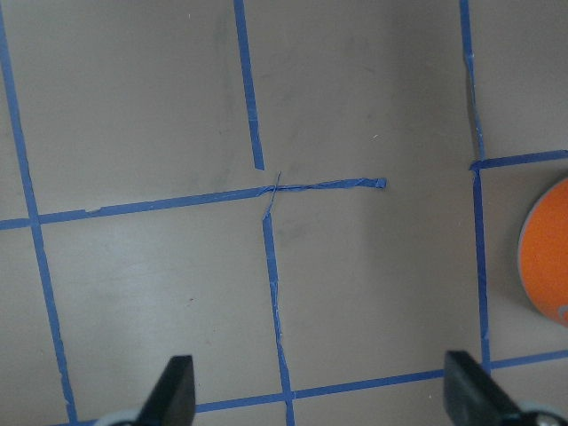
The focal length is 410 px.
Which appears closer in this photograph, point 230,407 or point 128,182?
point 128,182

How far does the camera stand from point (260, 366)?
0.47 meters

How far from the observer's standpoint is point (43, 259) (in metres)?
0.44

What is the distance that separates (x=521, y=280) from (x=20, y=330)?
0.56 meters

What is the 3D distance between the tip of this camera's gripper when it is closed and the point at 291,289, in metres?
0.30

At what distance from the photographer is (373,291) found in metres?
0.47

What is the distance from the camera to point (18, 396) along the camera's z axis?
0.46 m

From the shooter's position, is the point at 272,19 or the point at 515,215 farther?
the point at 515,215

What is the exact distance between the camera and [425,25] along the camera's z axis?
43.4cm

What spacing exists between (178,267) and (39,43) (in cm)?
26.9

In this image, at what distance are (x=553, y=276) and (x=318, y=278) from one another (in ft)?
0.80

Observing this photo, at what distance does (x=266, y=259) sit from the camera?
457 millimetres

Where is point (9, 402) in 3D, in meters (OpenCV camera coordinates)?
(-0.310, 0.212, 0.460)

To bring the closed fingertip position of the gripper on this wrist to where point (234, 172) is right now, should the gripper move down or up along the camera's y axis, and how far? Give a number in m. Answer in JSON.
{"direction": "up", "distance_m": 0.103}

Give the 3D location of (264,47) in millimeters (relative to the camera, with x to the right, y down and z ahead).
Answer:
(-21, -174, 428)

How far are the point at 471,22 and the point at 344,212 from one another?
0.24 metres

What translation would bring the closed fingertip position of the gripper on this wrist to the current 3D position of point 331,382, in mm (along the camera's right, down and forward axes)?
(42, 138, 319)

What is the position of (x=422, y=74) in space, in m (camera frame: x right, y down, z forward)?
(0.146, -0.150, 0.440)

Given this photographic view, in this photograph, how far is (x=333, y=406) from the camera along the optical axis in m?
0.48

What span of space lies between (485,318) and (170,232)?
37.4cm

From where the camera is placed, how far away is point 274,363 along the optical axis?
47.3 centimetres

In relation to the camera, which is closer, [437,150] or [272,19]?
[272,19]

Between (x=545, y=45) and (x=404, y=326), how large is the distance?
0.34 metres

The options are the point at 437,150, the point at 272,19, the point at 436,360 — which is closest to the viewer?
the point at 272,19

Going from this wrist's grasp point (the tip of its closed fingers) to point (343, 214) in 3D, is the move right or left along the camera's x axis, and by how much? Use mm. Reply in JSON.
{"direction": "right", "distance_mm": 52}

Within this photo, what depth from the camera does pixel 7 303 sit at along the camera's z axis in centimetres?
44.6

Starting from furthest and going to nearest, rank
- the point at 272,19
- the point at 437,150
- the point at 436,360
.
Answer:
the point at 436,360, the point at 437,150, the point at 272,19
